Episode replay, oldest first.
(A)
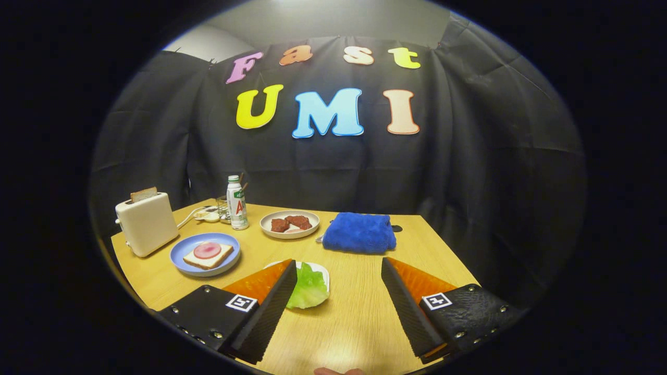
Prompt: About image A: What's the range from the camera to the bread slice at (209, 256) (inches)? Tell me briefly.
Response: 10.6 inches or so.

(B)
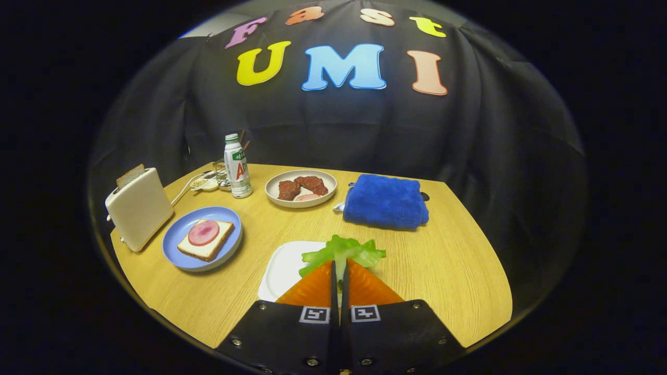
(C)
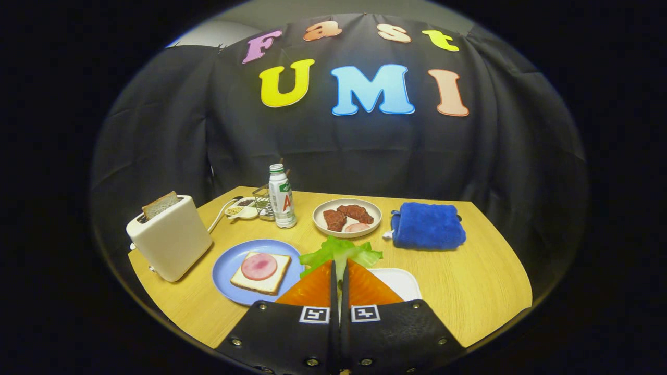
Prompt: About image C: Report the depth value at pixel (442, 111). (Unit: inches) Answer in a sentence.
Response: It's roughly 21.2 inches from the lens.

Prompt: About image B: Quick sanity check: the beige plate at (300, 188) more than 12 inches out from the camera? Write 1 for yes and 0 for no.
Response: 1

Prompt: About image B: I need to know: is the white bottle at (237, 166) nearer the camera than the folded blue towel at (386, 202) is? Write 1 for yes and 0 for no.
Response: 0

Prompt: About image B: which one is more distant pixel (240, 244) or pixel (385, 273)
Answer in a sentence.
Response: Pixel (240, 244) is the farther one.

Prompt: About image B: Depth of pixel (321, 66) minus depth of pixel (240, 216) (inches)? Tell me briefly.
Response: Just about 6.4 inches.

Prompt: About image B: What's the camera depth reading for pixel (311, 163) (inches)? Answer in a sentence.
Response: It's about 29.2 inches away.

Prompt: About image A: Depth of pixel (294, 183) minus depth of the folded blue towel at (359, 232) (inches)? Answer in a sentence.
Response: That's about 16.3 inches.

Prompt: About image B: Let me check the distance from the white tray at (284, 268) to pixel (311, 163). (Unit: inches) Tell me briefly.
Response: Just about 23.2 inches.

